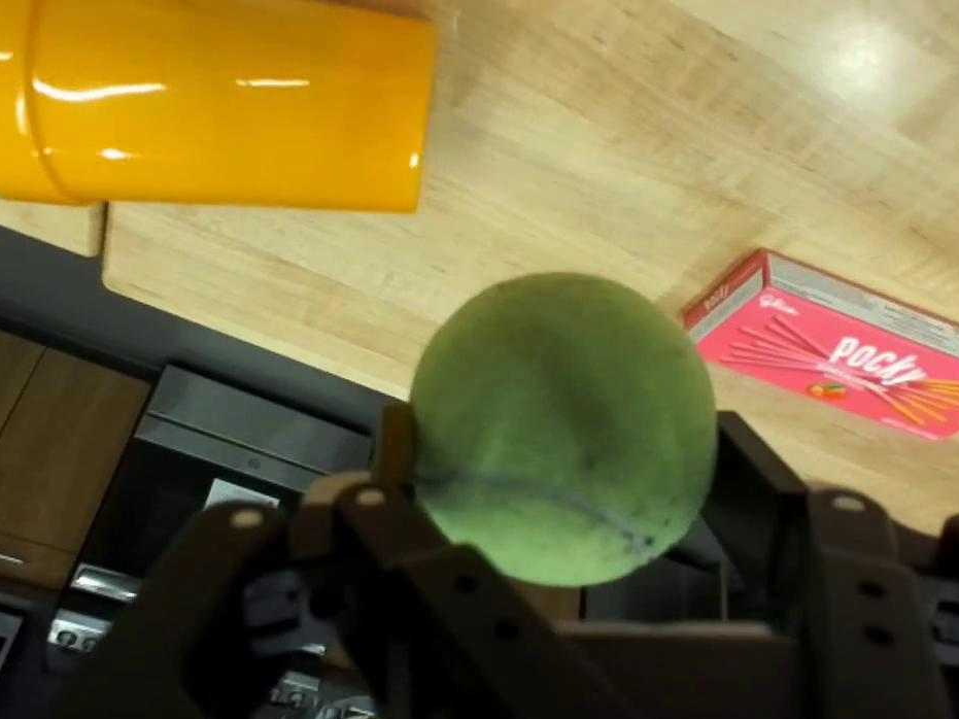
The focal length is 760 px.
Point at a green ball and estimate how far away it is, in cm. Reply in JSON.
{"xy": [566, 412], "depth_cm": 14.4}
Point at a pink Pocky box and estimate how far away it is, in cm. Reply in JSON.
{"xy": [879, 354], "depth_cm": 34.1}
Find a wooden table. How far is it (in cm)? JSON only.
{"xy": [569, 197], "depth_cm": 33.1}
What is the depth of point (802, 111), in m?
0.277
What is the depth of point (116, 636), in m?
0.088
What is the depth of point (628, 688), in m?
0.085
